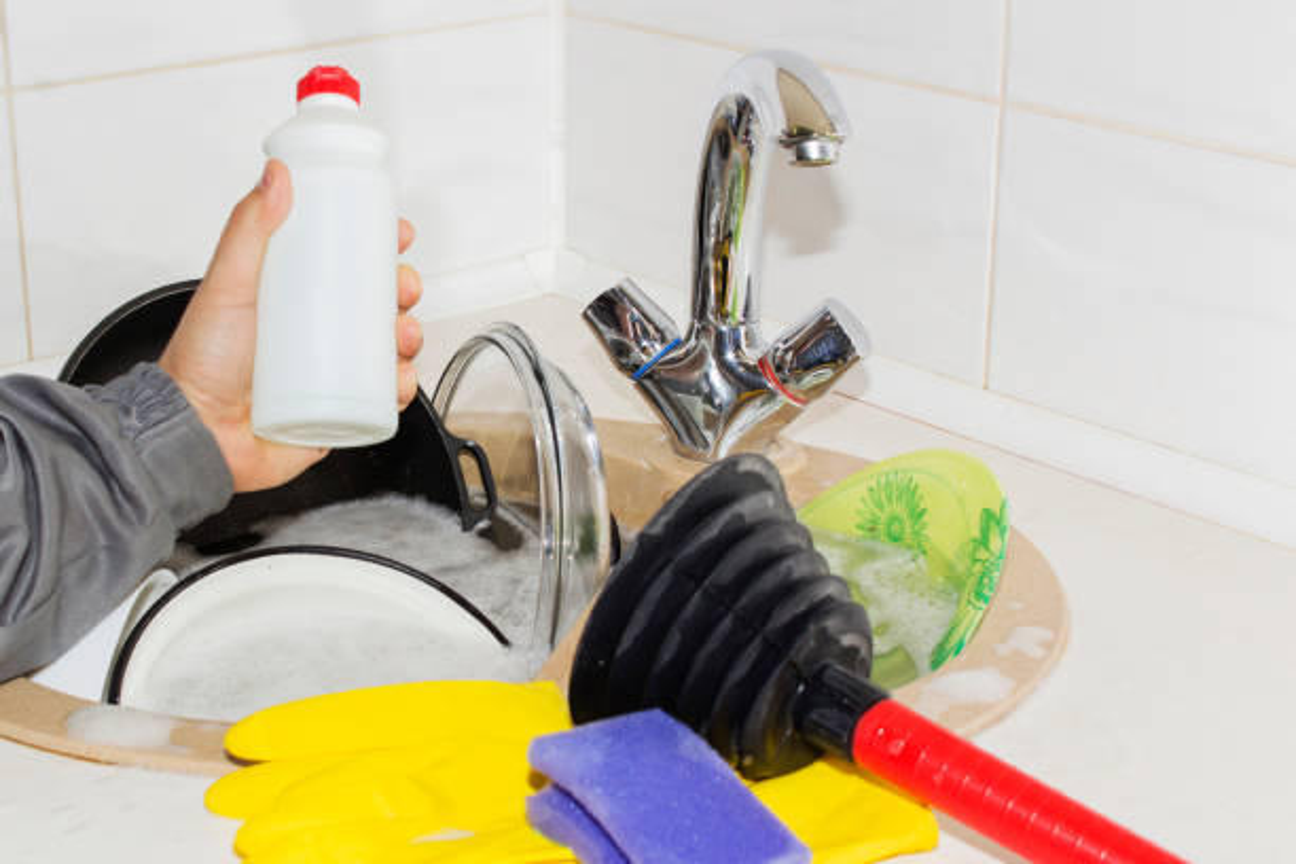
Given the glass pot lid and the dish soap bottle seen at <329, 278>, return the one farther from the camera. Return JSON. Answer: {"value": "glass pot lid"}
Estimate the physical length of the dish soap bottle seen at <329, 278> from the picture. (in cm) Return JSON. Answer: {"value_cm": 19}
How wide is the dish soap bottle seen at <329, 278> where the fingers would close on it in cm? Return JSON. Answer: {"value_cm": 7}
